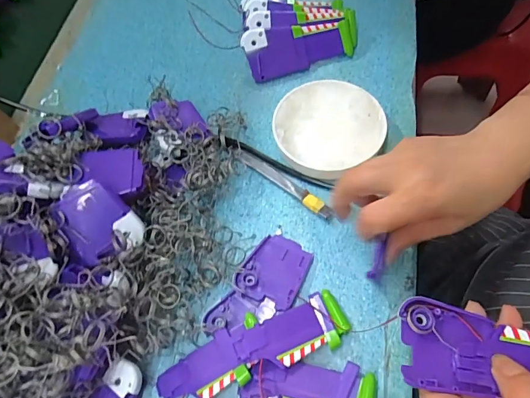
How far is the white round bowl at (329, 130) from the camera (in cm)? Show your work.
Edge pixels: (271, 129), (387, 129)
Real span parallel to the image plane ≈ 11.5 cm
Apparent span = 387 - 271 = 116 px
Focal length ≈ 380 px
Distance = focal length · real span / apparent span = 380 · 11.5 / 116 = 37.7 cm
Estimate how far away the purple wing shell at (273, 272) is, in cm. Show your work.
Edge pixels: (289, 239), (258, 302)
Real span parallel to the image plane ≈ 6.1 cm
Apparent span = √((289 - 258)² + (302 - 239)²) = 70 px
Distance = focal length · real span / apparent span = 380 · 6.1 / 70 = 33.1 cm
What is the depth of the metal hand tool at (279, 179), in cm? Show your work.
Edge pixels: (237, 149), (333, 217)
Real span parallel to the image plane ≈ 11.2 cm
Apparent span = √((333 - 237)² + (217 - 149)²) = 118 px
Distance = focal length · real span / apparent span = 380 · 11.2 / 118 = 36.1 cm
